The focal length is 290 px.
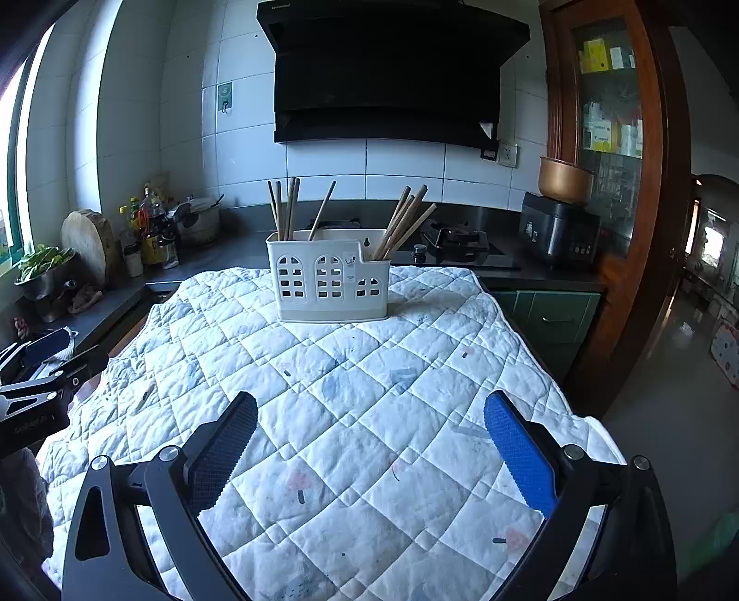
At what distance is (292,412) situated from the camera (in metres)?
0.31

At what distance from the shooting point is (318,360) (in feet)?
1.28

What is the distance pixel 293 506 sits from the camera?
208mm

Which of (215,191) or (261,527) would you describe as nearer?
(261,527)

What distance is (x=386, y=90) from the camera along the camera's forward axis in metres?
0.81

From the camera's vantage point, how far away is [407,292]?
577mm

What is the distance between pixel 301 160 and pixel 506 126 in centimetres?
91.0

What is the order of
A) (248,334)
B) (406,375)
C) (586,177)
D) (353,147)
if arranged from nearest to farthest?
(406,375)
(248,334)
(586,177)
(353,147)

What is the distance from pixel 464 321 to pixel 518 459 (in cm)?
42.0

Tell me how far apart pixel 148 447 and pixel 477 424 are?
1.277 feet

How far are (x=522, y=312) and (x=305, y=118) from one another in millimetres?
1047

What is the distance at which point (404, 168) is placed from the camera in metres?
1.06

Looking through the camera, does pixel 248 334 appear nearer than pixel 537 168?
Yes

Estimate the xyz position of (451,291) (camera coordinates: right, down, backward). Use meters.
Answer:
(0.176, -0.050, -0.586)

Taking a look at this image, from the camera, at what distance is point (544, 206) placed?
0.79m

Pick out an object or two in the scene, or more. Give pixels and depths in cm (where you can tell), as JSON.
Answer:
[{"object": "white utensil holder", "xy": [329, 277], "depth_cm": 43.8}, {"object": "lone chopstick", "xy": [321, 210]}, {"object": "quilted cloth", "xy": [370, 393], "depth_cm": 34.0}]

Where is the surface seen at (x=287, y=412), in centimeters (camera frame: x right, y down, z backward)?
(-9.4, 11.3, -30.6)

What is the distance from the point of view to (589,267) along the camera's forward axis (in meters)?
0.78
